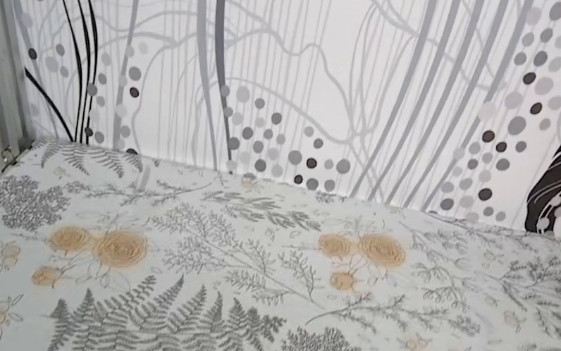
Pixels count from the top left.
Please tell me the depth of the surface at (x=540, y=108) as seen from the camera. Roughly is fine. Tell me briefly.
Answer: Maybe 44 cm.
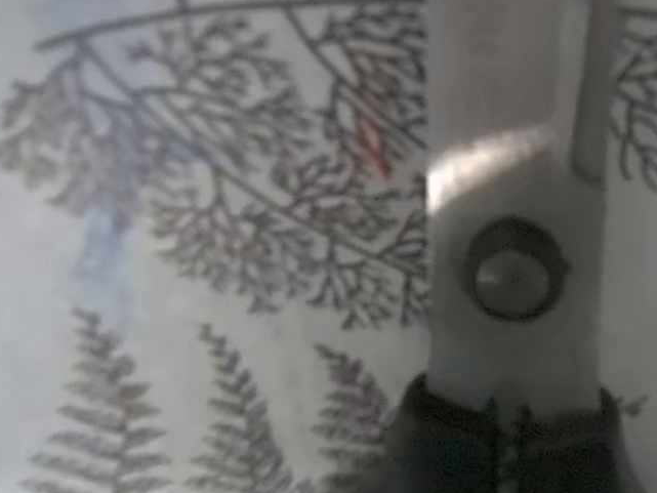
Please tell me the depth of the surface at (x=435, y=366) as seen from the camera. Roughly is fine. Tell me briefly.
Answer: Maybe 7 cm.
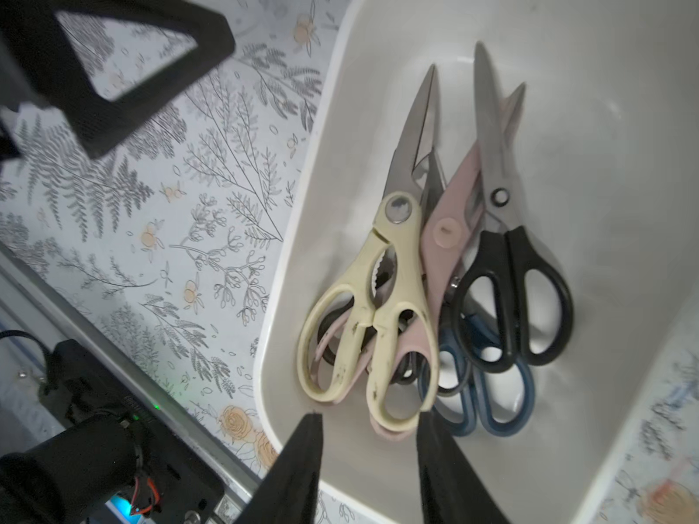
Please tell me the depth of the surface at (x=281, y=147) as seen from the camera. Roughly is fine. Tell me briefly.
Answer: Maybe 22 cm.
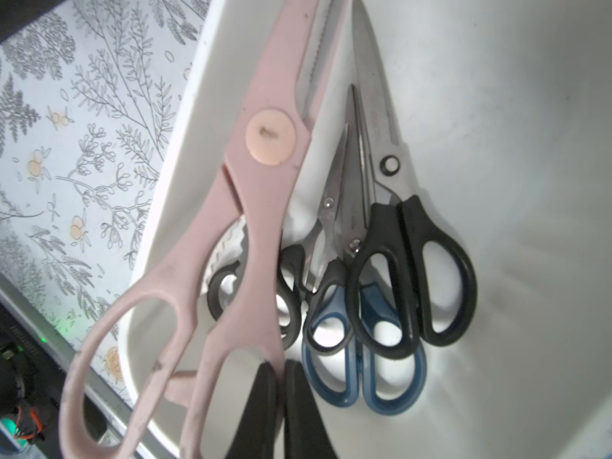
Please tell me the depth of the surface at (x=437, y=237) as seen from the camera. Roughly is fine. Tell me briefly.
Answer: Maybe 13 cm.
